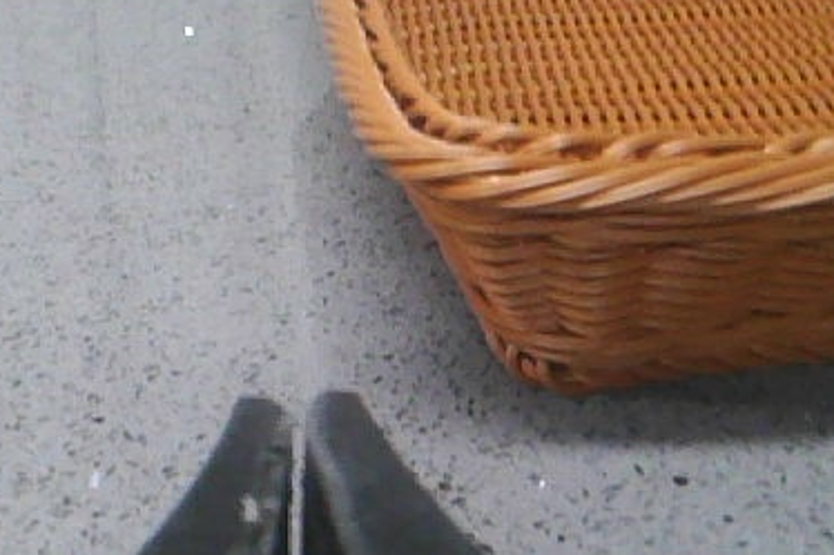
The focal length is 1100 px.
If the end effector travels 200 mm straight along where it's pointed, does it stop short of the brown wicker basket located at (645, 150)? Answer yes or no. No.
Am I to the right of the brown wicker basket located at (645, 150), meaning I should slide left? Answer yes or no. No.
